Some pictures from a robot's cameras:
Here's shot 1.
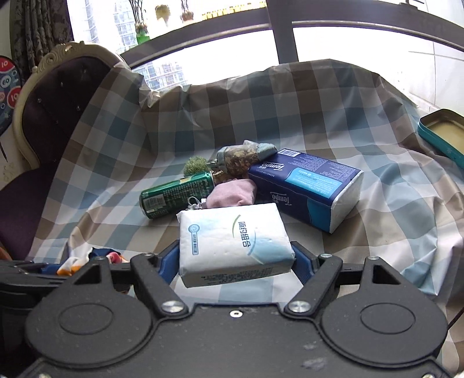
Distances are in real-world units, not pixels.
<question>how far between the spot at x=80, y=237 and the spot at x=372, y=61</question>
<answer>Going straight from the spot at x=80, y=237 to the spot at x=372, y=61 covers 1103 mm.</answer>
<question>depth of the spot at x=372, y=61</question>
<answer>By my estimate, the spot at x=372, y=61 is 633 mm from the camera.</answer>
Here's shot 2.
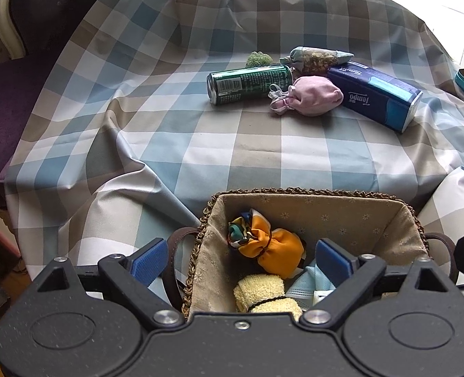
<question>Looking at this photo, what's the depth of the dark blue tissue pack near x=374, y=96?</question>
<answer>The distance between the lens and the dark blue tissue pack near x=374, y=96 is 347 mm.</answer>
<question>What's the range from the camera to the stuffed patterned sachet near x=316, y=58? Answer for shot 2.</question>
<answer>From where the picture was taken, the stuffed patterned sachet near x=316, y=58 is about 397 mm away.</answer>
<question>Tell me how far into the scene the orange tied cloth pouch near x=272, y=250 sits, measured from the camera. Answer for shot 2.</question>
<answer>The distance between the lens and the orange tied cloth pouch near x=272, y=250 is 263 mm.</answer>
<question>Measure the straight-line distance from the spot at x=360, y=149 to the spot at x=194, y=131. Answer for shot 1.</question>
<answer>As the crow flies, the spot at x=360, y=149 to the spot at x=194, y=131 is 462 mm.</answer>
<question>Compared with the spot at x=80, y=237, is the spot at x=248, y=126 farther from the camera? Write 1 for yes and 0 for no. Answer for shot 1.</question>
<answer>1</answer>
